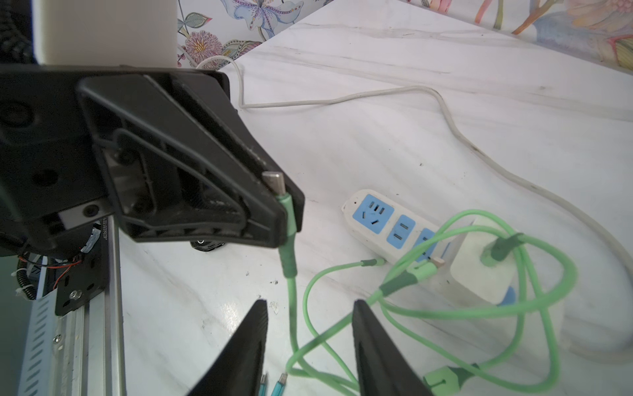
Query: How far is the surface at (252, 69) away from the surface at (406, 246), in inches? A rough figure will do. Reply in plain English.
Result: Straight-line distance, the surface at (252, 69) to the surface at (406, 246): 19 inches.
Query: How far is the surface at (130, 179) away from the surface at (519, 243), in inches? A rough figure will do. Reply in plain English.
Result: Straight-line distance, the surface at (130, 179) to the surface at (519, 243): 8 inches.
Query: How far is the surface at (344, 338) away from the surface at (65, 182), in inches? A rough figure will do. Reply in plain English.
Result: Straight-line distance, the surface at (344, 338) to the surface at (65, 182): 9 inches.
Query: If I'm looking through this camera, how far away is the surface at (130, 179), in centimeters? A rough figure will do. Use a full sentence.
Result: The camera is separated from the surface at (130, 179) by 9 centimeters.
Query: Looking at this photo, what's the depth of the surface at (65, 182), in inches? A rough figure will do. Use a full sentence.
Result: In camera coordinates, the surface at (65, 182) has a depth of 3 inches.
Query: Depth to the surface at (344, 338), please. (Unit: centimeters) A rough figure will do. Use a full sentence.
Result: The camera sees the surface at (344, 338) at a depth of 22 centimeters.
